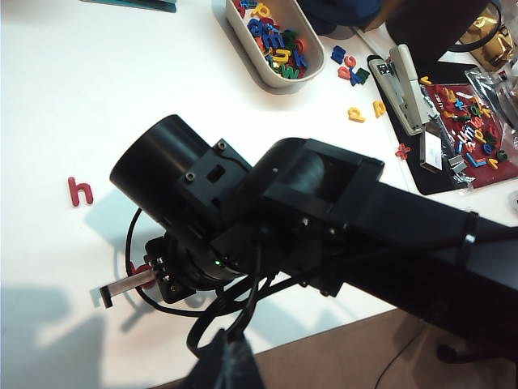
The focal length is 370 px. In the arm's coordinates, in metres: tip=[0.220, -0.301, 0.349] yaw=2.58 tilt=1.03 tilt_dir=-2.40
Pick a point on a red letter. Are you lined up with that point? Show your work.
Red letter: at (83, 186)
Spot straight below the gripper: (116, 369)
Gap right in the picture ~ -0.069 m
Gap up in the picture ~ 0.176 m
Picture right, in the arm's axes = (cos(yaw), sin(yaw)) = (cos(2.58), sin(2.58)) = (-0.846, 0.533)
Picture up, in the arm's axes = (-sin(yaw), cos(yaw)) = (-0.533, -0.846)
Move = gap right * picture right + gap up * picture up = -0.069 * (-0.846, 0.533) + 0.176 * (-0.533, -0.846) = (-0.035, -0.186) m
Target = tip + move = (0.220, -0.301) + (-0.035, -0.186) = (0.185, -0.487) m
Length of the move = sqrt((-0.035)**2 + (-0.186)**2) = 0.189 m
Lined up (within 0.02 m)? 0.189 >= 0.02, so no
